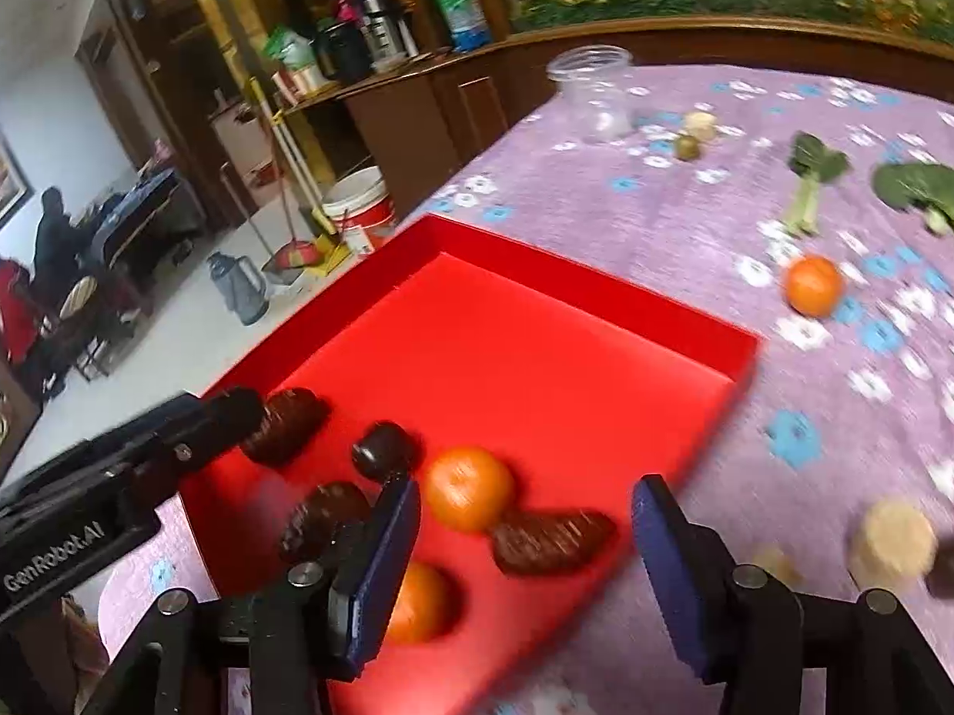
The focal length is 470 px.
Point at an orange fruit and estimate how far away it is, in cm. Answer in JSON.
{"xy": [468, 486], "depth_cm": 17.3}
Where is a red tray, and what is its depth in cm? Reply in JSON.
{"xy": [460, 333], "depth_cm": 27.0}
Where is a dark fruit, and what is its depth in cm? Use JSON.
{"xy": [383, 452], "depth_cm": 20.2}
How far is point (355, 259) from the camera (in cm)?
198.9
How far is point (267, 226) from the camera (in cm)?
266.2
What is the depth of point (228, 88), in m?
3.441
